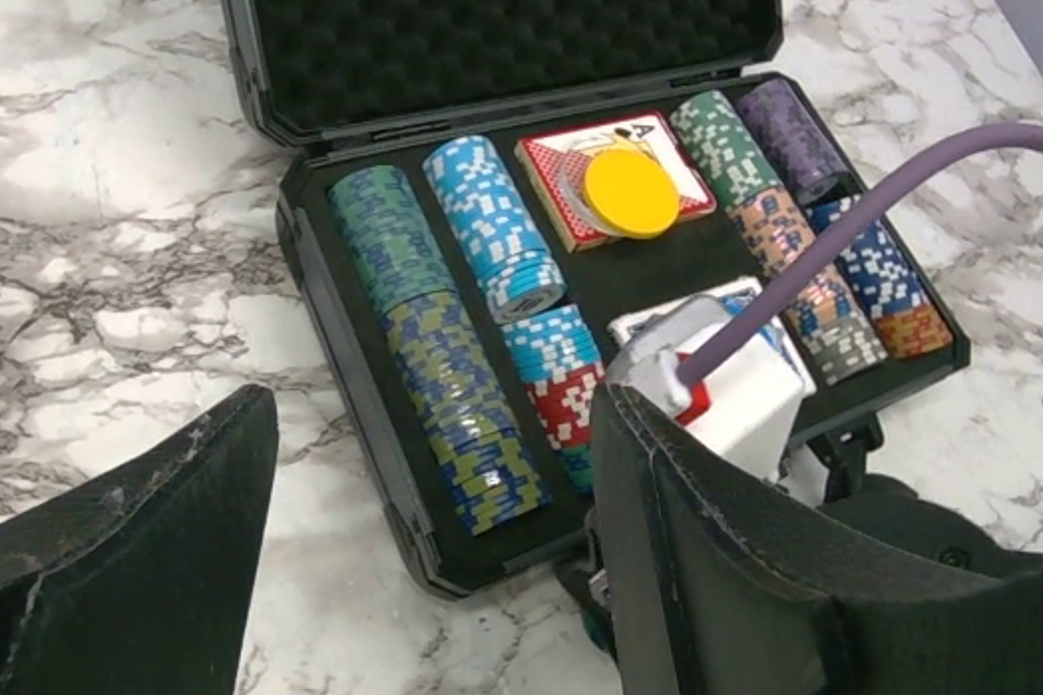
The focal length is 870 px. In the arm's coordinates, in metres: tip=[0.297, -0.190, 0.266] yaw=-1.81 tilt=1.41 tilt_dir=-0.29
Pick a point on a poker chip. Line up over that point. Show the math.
Poker chip: pixel (492, 224)
Spot straight below the gripper: (284, 638)
Gap right in the picture ≈ 0.070 m
Gap up in the picture ≈ 0.172 m
Picture right, in the arm's axes = (cos(yaw), sin(yaw)) = (cos(-1.81), sin(-1.81)) = (-0.237, -0.972)
Picture up, in the arm's axes = (-sin(yaw), cos(yaw)) = (0.972, -0.237)
Move = gap right × picture right + gap up × picture up = 0.070 × (-0.237, -0.972) + 0.172 × (0.972, -0.237) = (0.151, -0.109) m
Goal = tip + move = (0.297, -0.190) + (0.151, -0.109) = (0.448, -0.299) m
Length of the move = √(0.151² + (-0.109)²) = 0.186 m
Lined up to begin with (within 0.02 m)? 0.186 ≥ 0.02, so no
